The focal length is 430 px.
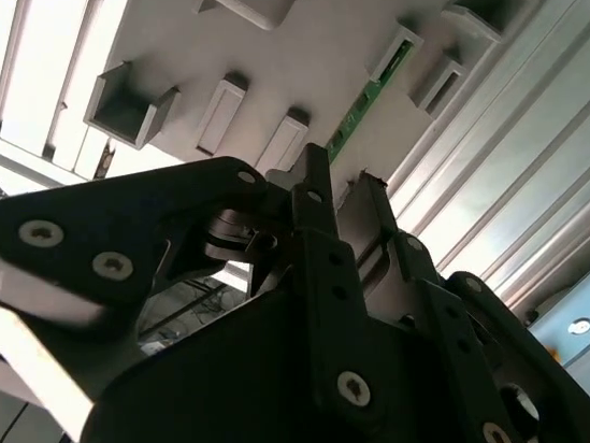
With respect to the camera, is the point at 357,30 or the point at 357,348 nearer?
the point at 357,348

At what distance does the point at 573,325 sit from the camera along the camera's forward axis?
334 millimetres

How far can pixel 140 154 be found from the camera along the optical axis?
320 mm

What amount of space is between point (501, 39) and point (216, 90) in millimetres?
173

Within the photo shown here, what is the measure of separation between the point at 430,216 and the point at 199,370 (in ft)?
0.971

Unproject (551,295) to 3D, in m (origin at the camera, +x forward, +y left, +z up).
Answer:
(0.367, -0.226, -0.065)

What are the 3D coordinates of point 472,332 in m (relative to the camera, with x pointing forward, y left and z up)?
(0.090, -0.038, -0.024)

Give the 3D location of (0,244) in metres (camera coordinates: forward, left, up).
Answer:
(0.067, 0.046, -0.004)

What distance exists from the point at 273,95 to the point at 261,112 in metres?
0.015

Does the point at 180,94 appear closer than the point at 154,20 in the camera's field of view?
No

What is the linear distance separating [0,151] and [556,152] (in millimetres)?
414

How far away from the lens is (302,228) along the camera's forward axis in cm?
10.0

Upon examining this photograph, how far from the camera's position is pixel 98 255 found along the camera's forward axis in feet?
0.241

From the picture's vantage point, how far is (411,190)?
0.324 metres

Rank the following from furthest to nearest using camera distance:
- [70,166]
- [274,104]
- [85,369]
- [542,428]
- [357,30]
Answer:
1. [70,166]
2. [274,104]
3. [357,30]
4. [542,428]
5. [85,369]

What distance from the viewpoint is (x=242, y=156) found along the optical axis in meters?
0.308

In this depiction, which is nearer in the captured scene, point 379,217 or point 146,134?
point 379,217

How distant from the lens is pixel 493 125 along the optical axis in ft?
0.958

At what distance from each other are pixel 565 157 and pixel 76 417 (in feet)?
1.110

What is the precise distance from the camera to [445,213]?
33.2cm

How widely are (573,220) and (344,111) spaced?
8.12 inches

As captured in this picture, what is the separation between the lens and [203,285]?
1407 millimetres

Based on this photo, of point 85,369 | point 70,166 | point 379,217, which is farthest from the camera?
point 70,166
